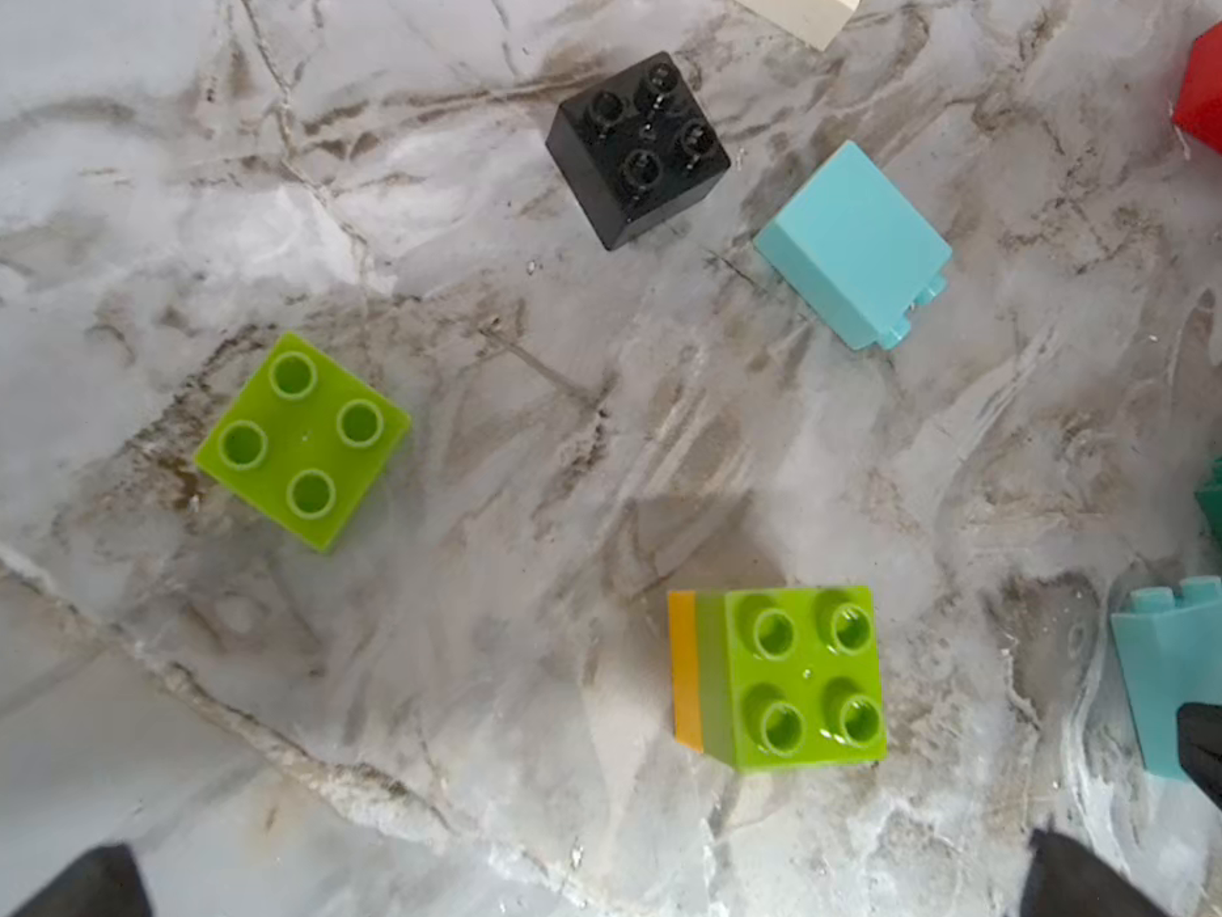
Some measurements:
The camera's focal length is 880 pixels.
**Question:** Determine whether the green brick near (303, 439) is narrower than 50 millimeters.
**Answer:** yes

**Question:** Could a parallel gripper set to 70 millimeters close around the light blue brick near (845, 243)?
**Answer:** yes

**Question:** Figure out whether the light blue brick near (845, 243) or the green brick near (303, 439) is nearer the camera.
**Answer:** the green brick

